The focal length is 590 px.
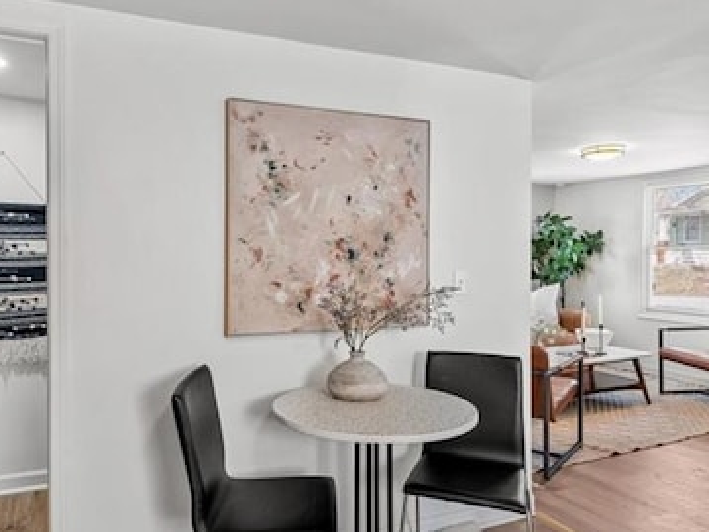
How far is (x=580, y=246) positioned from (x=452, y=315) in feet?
16.6

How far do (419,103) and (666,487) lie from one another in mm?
2594

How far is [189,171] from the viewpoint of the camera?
2254 millimetres

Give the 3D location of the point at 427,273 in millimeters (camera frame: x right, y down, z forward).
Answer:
(326, 40, 2788)

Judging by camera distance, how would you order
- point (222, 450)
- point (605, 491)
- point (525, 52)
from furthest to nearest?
point (605, 491), point (525, 52), point (222, 450)

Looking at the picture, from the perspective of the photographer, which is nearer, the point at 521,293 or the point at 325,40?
the point at 325,40

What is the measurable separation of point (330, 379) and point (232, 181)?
872 millimetres

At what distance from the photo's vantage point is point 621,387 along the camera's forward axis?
519 cm

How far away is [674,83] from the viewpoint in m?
3.32

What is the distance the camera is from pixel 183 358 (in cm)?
223

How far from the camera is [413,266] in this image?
274cm

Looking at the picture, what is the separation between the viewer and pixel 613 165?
624cm

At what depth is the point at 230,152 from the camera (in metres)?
2.32

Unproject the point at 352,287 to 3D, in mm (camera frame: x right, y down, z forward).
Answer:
(-18, 97, 2582)

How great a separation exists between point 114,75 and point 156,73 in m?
0.15

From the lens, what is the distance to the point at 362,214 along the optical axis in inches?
103

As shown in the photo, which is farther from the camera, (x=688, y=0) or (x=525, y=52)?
(x=525, y=52)

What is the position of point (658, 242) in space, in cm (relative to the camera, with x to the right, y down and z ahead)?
(332, -25, 688)

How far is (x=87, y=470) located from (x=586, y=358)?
3.54 m

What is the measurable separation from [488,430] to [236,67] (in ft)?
6.06

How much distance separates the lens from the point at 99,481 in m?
2.06

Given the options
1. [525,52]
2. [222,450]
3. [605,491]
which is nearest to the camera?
[222,450]

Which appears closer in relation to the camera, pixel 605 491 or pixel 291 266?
pixel 291 266
